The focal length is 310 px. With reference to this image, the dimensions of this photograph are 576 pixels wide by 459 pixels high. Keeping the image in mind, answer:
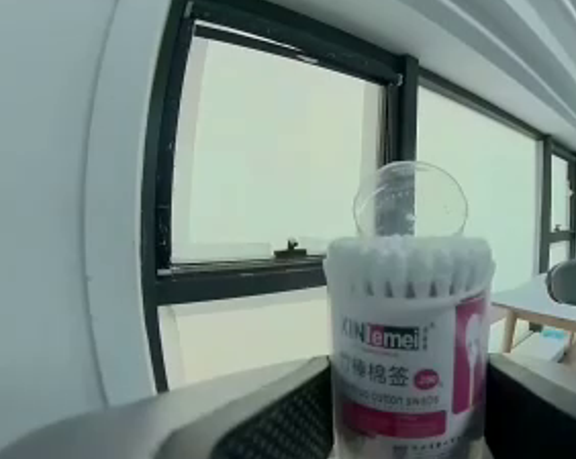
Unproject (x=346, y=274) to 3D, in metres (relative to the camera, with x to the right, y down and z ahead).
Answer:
(0.016, 0.013, 0.088)

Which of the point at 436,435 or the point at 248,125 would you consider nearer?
the point at 436,435

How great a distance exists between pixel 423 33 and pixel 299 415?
4.083 ft

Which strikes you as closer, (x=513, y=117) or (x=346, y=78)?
(x=346, y=78)

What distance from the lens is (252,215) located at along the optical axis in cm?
105.2

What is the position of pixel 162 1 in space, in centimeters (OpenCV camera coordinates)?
(-28.3, -43.7, 54.8)

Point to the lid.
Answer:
(411, 194)

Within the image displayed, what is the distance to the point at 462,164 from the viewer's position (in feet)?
4.683

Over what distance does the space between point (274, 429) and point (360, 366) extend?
0.102ft

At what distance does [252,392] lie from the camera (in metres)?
0.090

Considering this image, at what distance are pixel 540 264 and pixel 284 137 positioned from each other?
226.6 cm

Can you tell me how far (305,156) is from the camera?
43.37 inches

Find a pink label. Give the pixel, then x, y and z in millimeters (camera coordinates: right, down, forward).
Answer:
[411,384], at (33, 46, 79)

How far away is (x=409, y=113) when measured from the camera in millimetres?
1145

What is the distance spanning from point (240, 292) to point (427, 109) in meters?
1.159

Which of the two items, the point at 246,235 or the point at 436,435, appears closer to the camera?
the point at 436,435

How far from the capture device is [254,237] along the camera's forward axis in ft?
3.491

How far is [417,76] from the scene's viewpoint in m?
1.154

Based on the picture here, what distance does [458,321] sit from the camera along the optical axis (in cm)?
7.5
